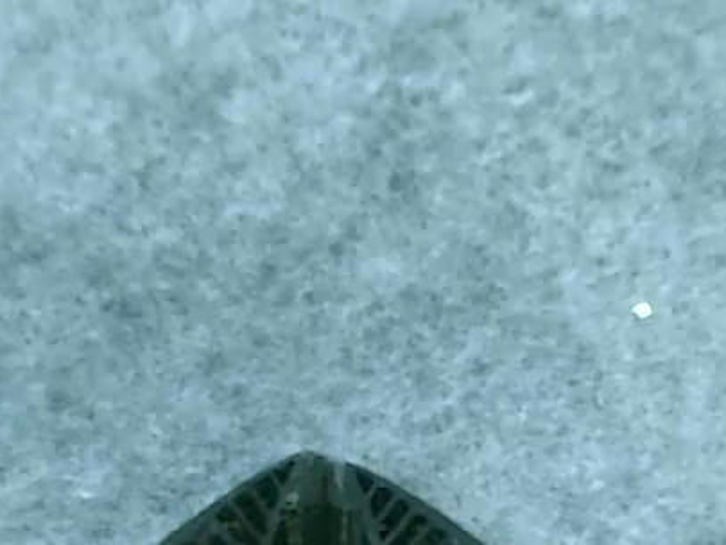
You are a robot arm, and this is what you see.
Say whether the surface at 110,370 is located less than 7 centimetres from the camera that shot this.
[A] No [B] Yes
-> [A] No
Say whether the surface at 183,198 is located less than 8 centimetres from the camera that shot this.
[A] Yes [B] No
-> [B] No
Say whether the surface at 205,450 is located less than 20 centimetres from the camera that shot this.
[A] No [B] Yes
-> [B] Yes
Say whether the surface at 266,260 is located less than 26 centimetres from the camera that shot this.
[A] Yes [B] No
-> [A] Yes
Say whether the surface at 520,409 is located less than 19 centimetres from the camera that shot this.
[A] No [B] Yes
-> [B] Yes
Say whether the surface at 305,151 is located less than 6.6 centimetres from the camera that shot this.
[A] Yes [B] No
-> [B] No
